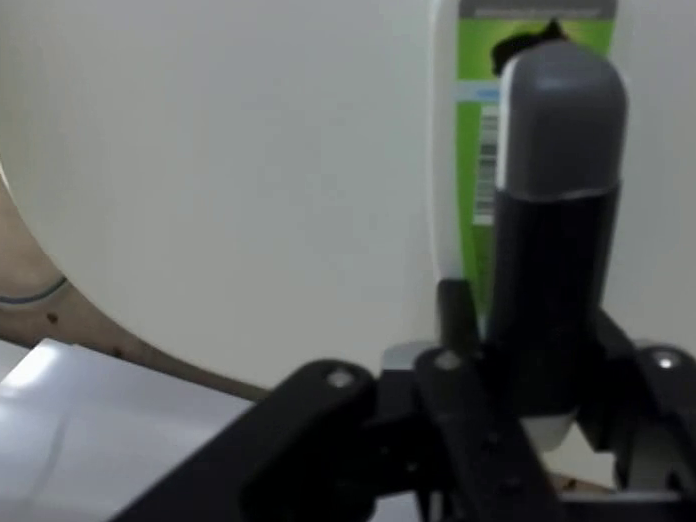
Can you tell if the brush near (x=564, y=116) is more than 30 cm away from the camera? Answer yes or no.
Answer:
no
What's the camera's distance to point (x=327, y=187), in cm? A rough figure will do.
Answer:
20 cm
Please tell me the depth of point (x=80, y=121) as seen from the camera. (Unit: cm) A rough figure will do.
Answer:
20 cm
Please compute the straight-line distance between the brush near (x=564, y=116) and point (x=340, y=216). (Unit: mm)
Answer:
94 mm
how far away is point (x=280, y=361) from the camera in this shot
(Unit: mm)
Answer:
235 mm
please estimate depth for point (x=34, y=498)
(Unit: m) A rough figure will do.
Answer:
0.89 m
